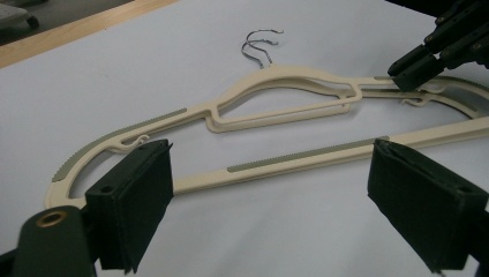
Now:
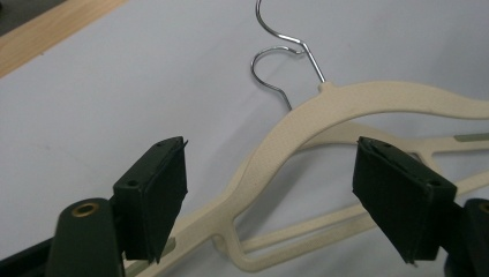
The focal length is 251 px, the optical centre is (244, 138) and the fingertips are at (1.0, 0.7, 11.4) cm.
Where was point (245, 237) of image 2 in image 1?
[222, 113]
